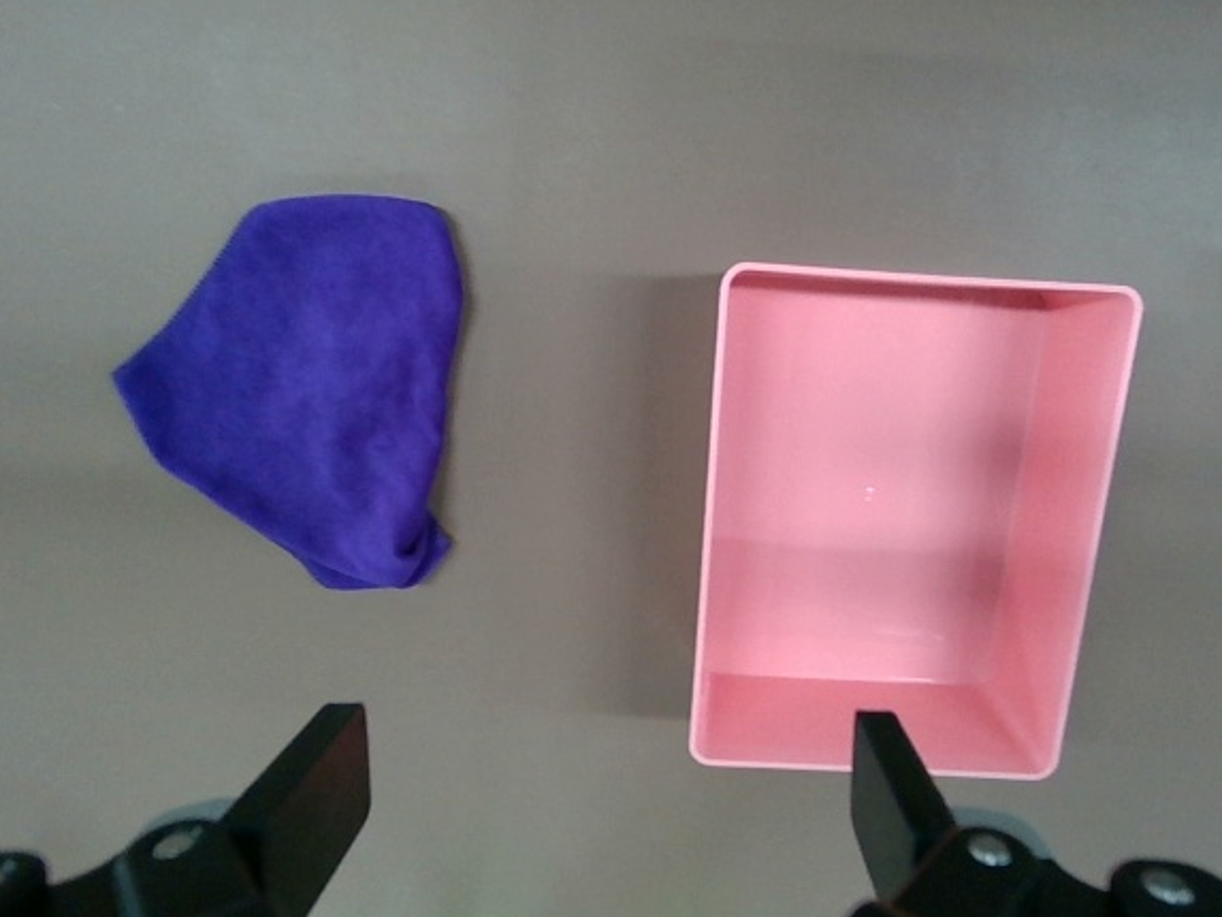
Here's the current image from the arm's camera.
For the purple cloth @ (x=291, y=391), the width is 23.2 centimetres.
